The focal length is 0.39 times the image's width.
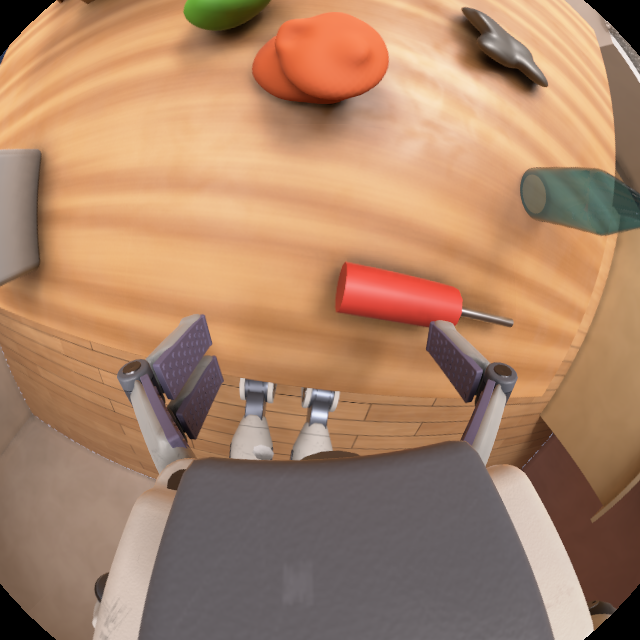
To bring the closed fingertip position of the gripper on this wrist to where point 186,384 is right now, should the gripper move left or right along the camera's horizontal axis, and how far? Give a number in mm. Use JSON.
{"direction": "left", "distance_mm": 66}

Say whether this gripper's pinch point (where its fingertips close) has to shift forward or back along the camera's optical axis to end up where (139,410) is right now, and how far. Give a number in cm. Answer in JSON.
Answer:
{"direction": "back", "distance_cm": 7.0}

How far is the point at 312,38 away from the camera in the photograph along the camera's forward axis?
0.067 meters

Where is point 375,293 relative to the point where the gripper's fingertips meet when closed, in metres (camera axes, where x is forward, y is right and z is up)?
(0.007, 0.031, 0.028)

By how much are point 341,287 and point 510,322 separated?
5.74 inches

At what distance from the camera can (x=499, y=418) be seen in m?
0.068

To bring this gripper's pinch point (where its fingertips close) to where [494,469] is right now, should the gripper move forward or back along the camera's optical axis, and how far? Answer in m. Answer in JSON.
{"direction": "back", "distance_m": 0.097}

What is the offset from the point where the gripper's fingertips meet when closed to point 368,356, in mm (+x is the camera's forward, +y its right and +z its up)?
(61, 38, -16)

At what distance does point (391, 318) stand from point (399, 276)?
0.086 ft

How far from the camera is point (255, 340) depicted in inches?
7.25

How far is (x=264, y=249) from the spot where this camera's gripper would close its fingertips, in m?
0.073

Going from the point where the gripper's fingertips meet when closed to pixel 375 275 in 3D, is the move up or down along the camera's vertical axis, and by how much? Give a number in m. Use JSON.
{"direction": "up", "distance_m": 0.039}

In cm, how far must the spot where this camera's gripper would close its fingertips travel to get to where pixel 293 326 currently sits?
5.3

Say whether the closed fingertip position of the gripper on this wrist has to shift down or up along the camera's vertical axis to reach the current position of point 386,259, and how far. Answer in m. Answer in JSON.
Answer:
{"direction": "up", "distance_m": 0.053}

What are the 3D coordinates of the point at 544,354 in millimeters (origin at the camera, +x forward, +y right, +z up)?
(206, 262, -40)

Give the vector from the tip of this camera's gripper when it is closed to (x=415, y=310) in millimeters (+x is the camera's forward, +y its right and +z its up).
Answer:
(12, 57, 18)

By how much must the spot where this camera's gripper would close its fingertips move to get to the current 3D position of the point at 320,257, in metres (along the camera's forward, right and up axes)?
(0.027, 0.000, 0.053)

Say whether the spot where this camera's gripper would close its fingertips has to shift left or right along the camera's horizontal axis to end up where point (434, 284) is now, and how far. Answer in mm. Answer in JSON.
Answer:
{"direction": "right", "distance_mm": 73}

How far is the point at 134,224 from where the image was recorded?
0.141 meters
